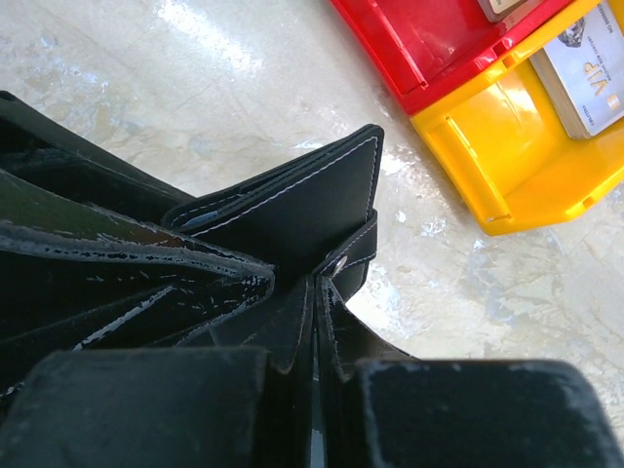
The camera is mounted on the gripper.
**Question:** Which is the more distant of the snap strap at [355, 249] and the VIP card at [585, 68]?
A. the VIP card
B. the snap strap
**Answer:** A

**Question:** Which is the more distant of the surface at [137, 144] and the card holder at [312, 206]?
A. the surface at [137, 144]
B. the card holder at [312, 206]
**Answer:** A

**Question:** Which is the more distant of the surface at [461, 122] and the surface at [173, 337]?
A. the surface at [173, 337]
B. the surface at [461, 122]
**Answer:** B

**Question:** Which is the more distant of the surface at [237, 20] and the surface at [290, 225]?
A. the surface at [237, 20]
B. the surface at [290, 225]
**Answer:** A

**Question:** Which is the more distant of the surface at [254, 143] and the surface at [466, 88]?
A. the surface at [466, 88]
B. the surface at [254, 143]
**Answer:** B

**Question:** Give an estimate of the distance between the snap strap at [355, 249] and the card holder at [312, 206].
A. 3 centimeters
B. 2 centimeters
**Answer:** A

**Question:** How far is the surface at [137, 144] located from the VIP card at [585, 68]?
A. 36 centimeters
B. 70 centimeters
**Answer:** A

